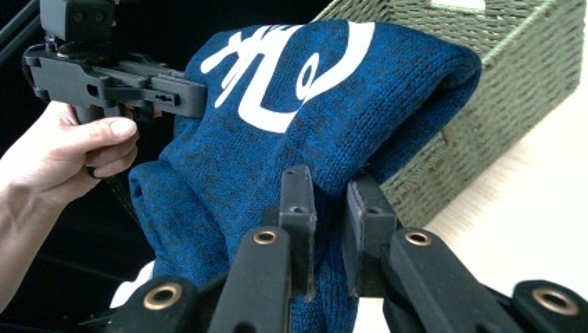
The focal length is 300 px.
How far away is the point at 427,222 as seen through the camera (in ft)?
0.984

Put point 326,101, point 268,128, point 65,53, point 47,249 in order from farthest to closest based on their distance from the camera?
1. point 47,249
2. point 65,53
3. point 268,128
4. point 326,101

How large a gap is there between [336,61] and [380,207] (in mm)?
63

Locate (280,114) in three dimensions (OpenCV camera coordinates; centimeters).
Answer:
(-0.6, -2.6, 14.9)

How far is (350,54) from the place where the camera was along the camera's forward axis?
10.7 cm

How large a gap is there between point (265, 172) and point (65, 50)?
202mm

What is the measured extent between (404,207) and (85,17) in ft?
0.985

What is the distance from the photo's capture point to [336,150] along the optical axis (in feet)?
0.298

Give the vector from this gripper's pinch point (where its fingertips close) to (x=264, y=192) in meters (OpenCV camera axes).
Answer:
(-0.021, 0.004, 0.013)

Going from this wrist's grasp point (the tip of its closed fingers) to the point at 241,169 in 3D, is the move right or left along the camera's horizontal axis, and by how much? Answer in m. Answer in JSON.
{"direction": "left", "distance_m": 0.036}

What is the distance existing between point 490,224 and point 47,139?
379 millimetres

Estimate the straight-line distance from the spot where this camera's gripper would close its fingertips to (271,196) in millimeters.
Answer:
20

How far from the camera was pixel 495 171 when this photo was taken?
0.968ft

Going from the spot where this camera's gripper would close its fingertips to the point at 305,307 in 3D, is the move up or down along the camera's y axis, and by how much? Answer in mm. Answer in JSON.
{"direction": "down", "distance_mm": 36}

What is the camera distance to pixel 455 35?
1.239 ft

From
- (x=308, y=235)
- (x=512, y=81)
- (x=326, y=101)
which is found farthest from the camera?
(x=512, y=81)

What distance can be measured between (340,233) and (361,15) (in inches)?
16.75

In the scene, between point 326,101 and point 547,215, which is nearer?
point 326,101

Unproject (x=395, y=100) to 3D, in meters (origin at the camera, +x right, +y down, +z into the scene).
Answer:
(0.029, -0.019, 0.085)

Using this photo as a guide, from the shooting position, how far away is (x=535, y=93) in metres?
0.270

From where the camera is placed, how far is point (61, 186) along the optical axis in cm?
26.0

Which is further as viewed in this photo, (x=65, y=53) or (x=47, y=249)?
(x=47, y=249)

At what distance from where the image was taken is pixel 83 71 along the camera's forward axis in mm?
208

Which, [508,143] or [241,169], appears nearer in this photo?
[241,169]

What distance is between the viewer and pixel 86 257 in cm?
115.6

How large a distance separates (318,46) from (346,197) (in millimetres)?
80

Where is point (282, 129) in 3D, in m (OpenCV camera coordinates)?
(-0.005, -0.017, 0.141)
